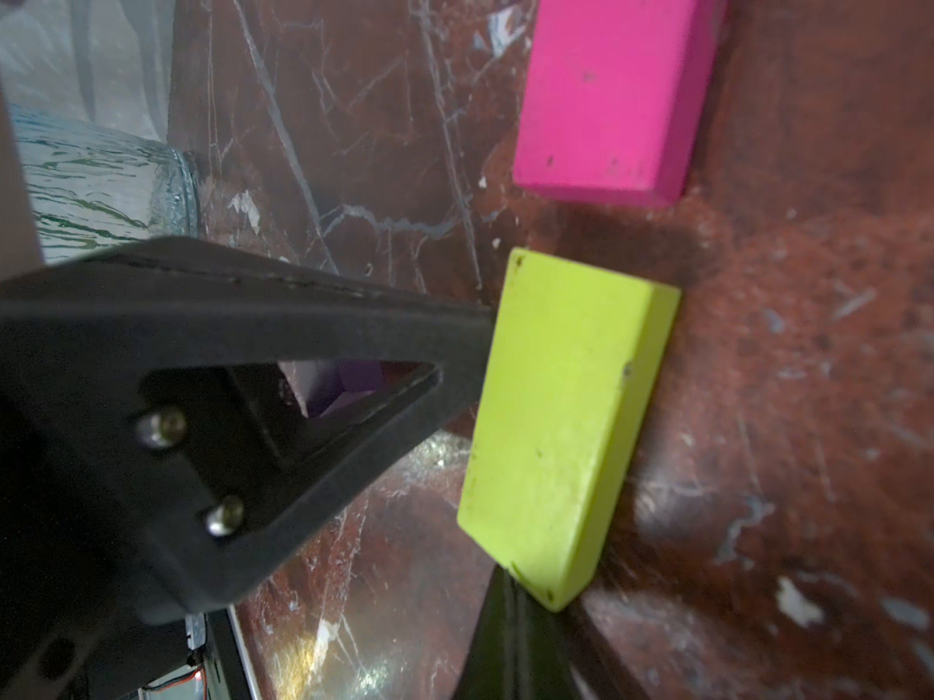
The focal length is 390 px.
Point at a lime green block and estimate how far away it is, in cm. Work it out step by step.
Pixel: (581, 331)
Edge pixels: (517, 579), (597, 268)
Apparent span = √((597 − 517)² + (579 − 268)²) = 321 px
True span ≈ 5.8 cm
Depth = focal length × true span ÷ apparent span = 390 × 5.8 ÷ 321 = 7.0 cm
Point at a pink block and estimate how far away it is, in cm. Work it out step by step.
Pixel: (620, 64)
Edge pixels: (527, 82), (700, 108)
Apparent span = √((700 − 527)² + (108 − 82)²) = 175 px
True span ≈ 3.0 cm
Depth = focal length × true span ÷ apparent span = 390 × 3.0 ÷ 175 = 6.7 cm
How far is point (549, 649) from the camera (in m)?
0.067
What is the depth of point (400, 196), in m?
0.124
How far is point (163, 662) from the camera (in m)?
0.259
